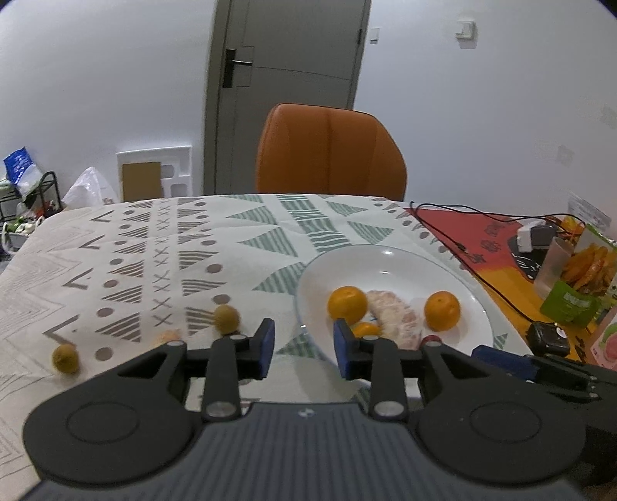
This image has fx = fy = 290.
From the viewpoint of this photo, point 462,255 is 17.8in away.
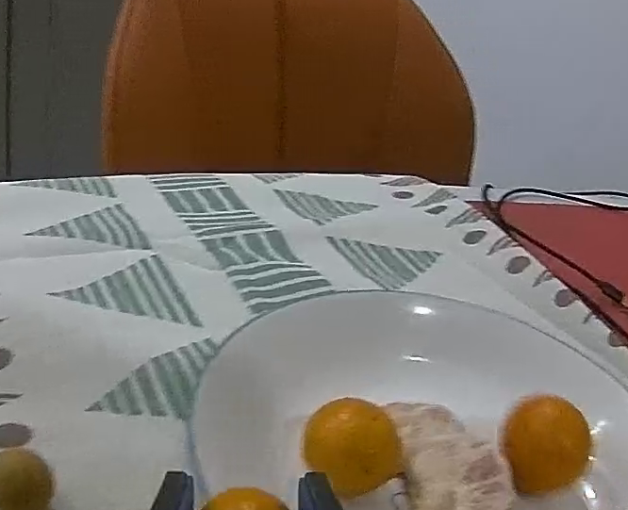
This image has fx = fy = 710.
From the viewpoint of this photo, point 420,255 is 18.7in away.
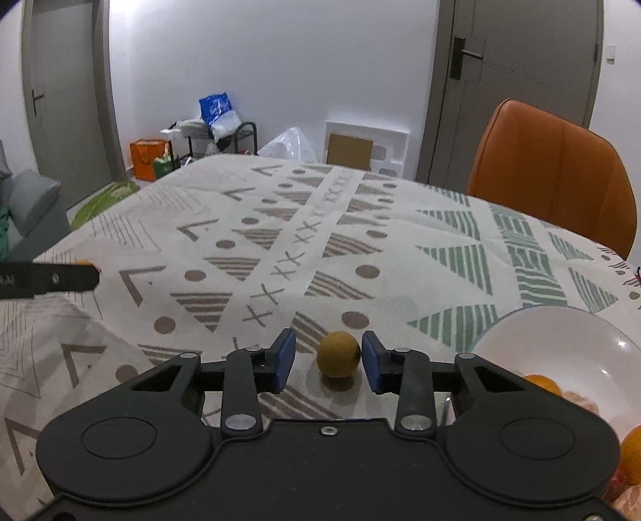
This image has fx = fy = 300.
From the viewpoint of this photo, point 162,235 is 10.5in away.
